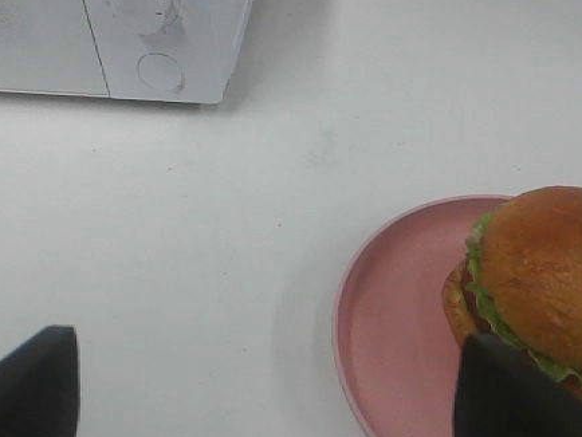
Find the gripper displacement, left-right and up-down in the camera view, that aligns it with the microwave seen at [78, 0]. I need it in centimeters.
Left by 13.1 cm, up by 3.6 cm

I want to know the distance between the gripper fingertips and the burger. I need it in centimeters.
24.6 cm

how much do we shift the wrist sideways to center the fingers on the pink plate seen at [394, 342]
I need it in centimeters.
Right by 7.7 cm

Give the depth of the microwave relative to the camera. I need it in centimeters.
48.1 cm

